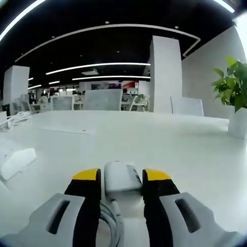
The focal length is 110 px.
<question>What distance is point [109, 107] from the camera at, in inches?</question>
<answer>~42.8 inches</answer>
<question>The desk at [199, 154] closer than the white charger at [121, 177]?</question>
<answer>no</answer>
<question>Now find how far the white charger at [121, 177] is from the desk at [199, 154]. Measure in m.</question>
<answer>~0.198 meters</answer>
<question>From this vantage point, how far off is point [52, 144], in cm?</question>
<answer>~21.9 centimeters</answer>
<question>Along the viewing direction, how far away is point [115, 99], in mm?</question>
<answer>~1061 millimeters</answer>
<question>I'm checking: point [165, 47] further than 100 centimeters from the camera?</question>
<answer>yes</answer>
